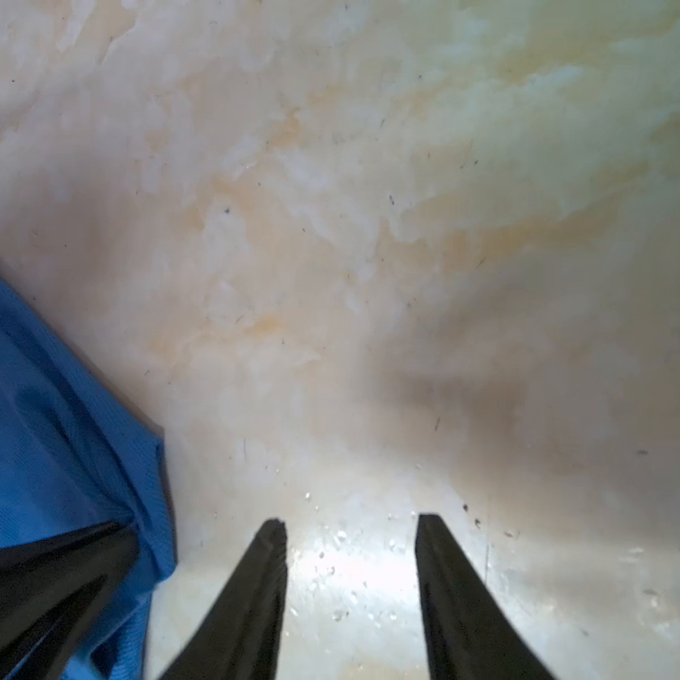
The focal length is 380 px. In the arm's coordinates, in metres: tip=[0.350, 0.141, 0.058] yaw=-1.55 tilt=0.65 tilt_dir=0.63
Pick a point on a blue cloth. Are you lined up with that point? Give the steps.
Blue cloth: pixel (1, 451)
Spot straight below the gripper: (393, 490)
Error right in the picture ≈ -0.227 m
Error up in the picture ≈ -0.006 m, after correcting for the viewing angle (in raw pixels, the point is above the landing spot)
Picture right, in the arm's axes = (cos(yaw), sin(yaw)) = (cos(-1.55), sin(-1.55)) = (0.021, -1.000)
Picture up, in the arm's axes = (-sin(yaw), cos(yaw)) = (1.000, 0.021)
Move = error right * picture right + error up * picture up = -0.227 * (0.021, -1.000) + (-0.006) * (1.000, 0.021) = (-0.011, 0.227) m
Target = tip + move = (0.350, 0.141) + (-0.011, 0.227) = (0.339, 0.368) m
Distance to move = sqrt((-0.011)^2 + 0.227^2) = 0.227 m
Lined up (within 0.02 m)? 0.227 >= 0.02, so no
